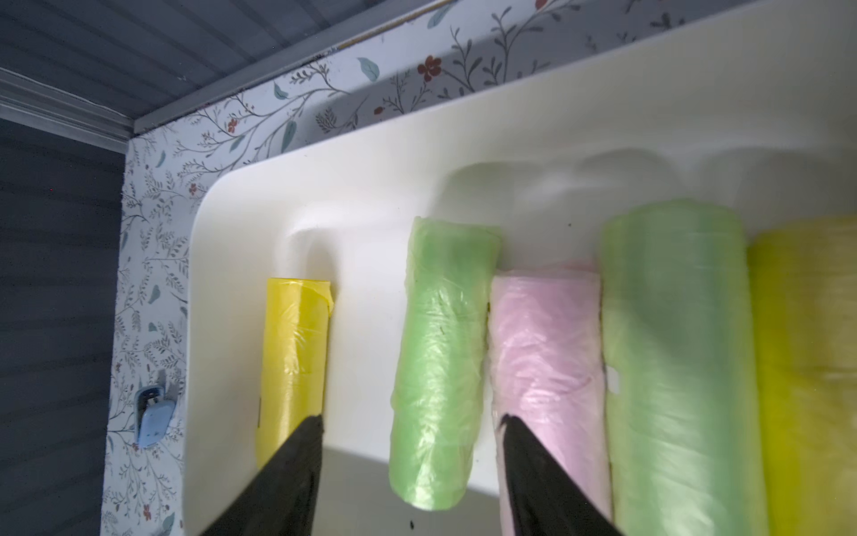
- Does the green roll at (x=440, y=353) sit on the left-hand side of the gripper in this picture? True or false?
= False
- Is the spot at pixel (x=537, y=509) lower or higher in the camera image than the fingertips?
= Lower
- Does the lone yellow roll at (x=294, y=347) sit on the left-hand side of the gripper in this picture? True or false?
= True
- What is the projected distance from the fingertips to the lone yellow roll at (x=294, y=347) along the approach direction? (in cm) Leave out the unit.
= 10.1
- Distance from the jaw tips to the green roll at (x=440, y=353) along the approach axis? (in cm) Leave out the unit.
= 5.2
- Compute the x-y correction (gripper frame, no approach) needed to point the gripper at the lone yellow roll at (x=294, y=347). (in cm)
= left 8.6 and down 5.6
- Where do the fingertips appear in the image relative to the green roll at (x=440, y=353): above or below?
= Below
